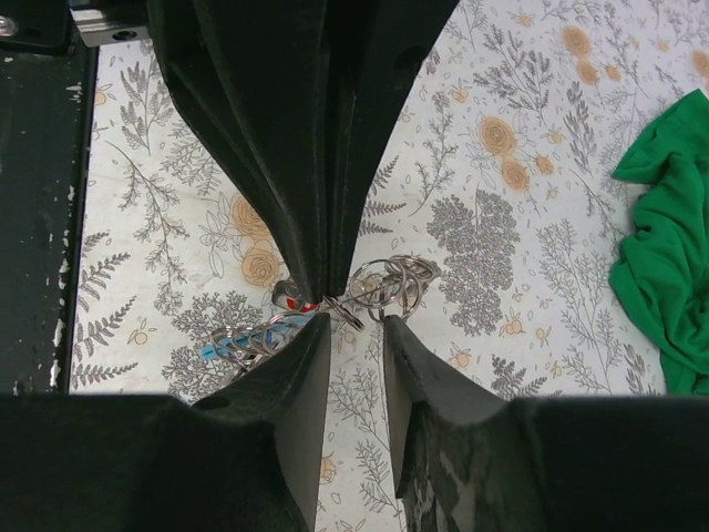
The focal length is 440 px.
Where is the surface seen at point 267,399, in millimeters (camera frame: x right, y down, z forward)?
(-16, 23, 77)

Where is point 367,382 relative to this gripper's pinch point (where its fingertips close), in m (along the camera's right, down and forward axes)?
(0.007, 0.062, 0.162)

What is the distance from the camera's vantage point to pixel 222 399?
0.076 meters

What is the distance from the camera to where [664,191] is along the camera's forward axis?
0.410 m

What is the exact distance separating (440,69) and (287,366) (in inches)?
15.12

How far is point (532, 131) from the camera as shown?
42.0 centimetres

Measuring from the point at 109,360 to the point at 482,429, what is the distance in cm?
28.5

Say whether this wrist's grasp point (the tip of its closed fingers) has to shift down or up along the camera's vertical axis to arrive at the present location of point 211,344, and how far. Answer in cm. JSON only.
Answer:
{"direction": "down", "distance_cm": 3.0}

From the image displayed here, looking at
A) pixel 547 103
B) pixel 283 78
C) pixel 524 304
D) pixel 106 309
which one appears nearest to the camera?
pixel 283 78

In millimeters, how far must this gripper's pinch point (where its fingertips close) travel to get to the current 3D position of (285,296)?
166

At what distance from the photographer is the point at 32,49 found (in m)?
0.294

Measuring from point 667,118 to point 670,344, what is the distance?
0.253m

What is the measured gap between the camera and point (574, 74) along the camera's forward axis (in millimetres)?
459

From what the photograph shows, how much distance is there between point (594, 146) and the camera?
1.445 ft

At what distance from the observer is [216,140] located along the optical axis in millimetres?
128

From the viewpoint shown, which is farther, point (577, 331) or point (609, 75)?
point (609, 75)

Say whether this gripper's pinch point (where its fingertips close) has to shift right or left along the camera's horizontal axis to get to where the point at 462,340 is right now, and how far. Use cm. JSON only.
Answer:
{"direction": "right", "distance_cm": 8.3}

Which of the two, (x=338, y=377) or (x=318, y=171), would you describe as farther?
(x=338, y=377)

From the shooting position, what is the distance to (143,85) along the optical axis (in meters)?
0.316

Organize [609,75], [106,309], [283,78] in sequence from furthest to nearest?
[609,75]
[106,309]
[283,78]

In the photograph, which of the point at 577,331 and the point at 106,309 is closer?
the point at 106,309

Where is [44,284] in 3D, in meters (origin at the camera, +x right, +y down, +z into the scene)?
(-0.194, 0.008, 0.266)

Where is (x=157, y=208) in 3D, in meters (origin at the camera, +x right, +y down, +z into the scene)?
(-0.138, -0.043, 0.298)

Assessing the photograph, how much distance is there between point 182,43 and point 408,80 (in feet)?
0.172

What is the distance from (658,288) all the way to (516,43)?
0.912 feet

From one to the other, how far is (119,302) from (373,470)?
203mm

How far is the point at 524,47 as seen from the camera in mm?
446
